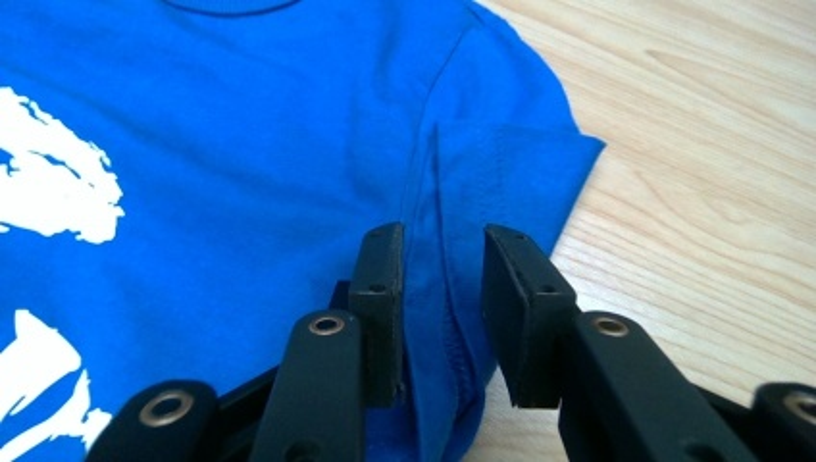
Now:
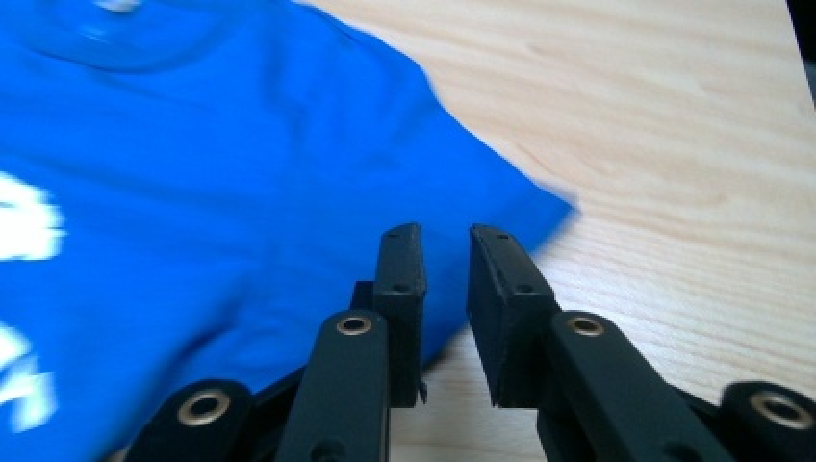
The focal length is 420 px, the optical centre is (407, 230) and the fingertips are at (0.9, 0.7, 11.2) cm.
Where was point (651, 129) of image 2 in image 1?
[778, 172]
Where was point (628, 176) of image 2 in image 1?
[754, 227]
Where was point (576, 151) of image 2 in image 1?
[698, 186]
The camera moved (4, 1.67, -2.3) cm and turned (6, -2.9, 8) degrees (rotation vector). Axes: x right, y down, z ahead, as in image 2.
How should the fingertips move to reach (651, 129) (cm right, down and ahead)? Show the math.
Same point in image 1: (778, 172)
Lens distortion: small
Corrected for the turn = (778, 172) rotated by (-6, 2.9, -8) degrees = (802, 161)
Shift in x = 802 - 651 = 151 px
Pixels from centre = 802 - 407 = 395 px
Depth = (focal length × move right - pixels from centre × move ahead) / shift = (420 × 4 - 395 × (-2.3)) / 151 = (1680 - (-908.5)) / 151 = 2588.5 / 151 = 17.1 cm
Right of the camera = (x - centre x) × depth / focal length = (651 - 407) × 17.1 / 420 = 9.9 cm
Down from the camera = (y - centre y) × depth / focal length = (129 - 230) × 17.1 / 420 = -4.1 cm
Offset = (right, down, depth) - fingertips = (9.9, -4.1, 17.1) - (0.9, 0.7, 11.2) = (9.0, -4.8, 5.9) cm
If I closed now, would that point be between the fingertips? no
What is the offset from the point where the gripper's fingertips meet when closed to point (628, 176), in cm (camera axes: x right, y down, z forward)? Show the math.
Same point in image 1: (754, 227)
Lens distortion: small
Corrected for the turn = (754, 227) rotated by (-6, 2.9, -8) degrees = (790, 220)
Shift in x = 790 - 628 = 162 px
Pixels from centre = 790 - 407 = 383 px
Depth = (focal length × move right - pixels from centre × move ahead) / shift = (420 × 4 - 383 × (-2.3)) / 162 = (1680 - (-880.9)) / 162 = 2560.9 / 162 = 15.8 cm
Right of the camera = (x - centre x) × depth / focal length = (628 - 407) × 15.8 / 420 = 8.3 cm
Down from the camera = (y - centre y) × depth / focal length = (176 - 230) × 15.8 / 420 = -2.0 cm
Offset = (right, down, depth) - fingertips = (8.3, -2.0, 15.8) - (0.9, 0.7, 11.2) = (7.4, -2.7, 4.6) cm
If I closed now, would that point be between the fingertips? no
